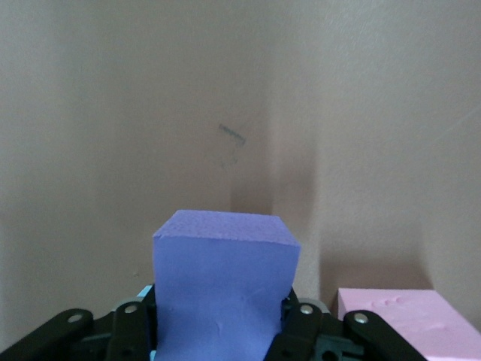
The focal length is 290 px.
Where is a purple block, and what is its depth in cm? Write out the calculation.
Pixel: (224, 266)
Edge pixels: (155, 285), (291, 285)
Size in pixels = 291 − 155 = 136 px
Actual size ≈ 5.6 cm
Depth = focal length × actual size ÷ size in pixels = 290 × 5.6 ÷ 136 = 11.9 cm
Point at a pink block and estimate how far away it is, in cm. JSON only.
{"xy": [423, 317], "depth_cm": 15.6}
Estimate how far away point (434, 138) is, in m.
0.173
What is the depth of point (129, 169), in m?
0.199
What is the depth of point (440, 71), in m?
0.169
